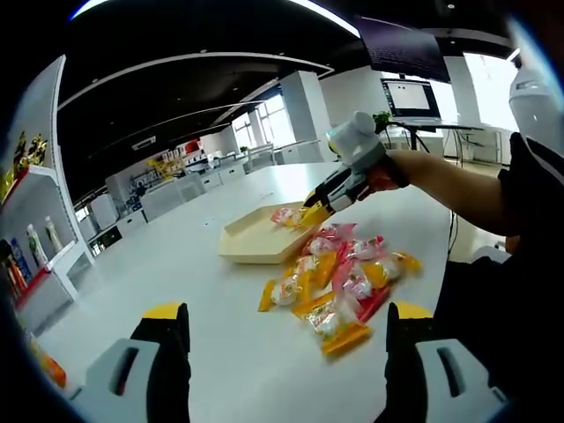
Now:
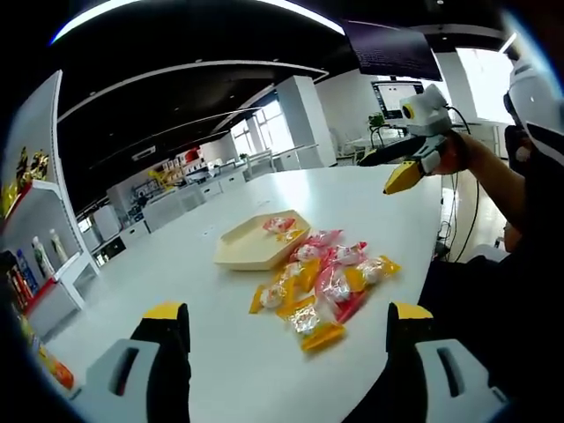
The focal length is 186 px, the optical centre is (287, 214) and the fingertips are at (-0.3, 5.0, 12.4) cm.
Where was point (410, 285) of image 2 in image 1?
[430, 282]
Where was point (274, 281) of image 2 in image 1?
[286, 276]
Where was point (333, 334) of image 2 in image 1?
[357, 334]
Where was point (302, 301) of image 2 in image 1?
[320, 297]
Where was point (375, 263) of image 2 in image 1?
[396, 258]
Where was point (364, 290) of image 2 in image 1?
[386, 286]
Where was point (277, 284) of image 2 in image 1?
[290, 279]
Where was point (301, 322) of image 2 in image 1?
[321, 322]
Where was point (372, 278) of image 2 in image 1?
[393, 273]
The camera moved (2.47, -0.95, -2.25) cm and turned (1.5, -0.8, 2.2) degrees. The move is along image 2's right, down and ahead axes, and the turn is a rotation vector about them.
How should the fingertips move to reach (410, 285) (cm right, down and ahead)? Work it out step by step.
Match in image 1: (430, 282)
Lens distortion: too large to triangulate
Depth: about 18.4 cm
Right of the camera: about 15.5 cm
Down from the camera: about 9.0 cm
Offset = (right, down, depth) - fingertips = (15.5, 9.0, 18.4) - (-0.3, 5.0, 12.4) = (15.8, 4.0, 6.0) cm
If I closed now, would that point be between the fingertips? no
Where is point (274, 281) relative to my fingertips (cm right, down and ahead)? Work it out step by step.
Match in image 1: (286, 276)
Lens distortion: small
With the camera's turn undone = (286, 276) rotated by (-1.5, 0.8, -2.2) degrees = (291, 281)
Disparity in x = 291 - 274 = 17 px
Pixels from centre = 291 - 287 = 4 px
Depth = (focal length * move right - pixels from centre * move ahead) / disparity = (186 * 2.47 - 4 * (-2.25)) / 17 = (459.42 - (-9)) / 17 = 468.42 / 17 = 27.6 cm
Right of the camera: about -2.0 cm
Down from the camera: about 10.4 cm
Offset = (right, down, depth) - fingertips = (-2.0, 10.4, 27.6) - (-0.3, 5.0, 12.4) = (-1.7, 5.4, 15.2) cm
If I closed now, would that point be between the fingertips? no
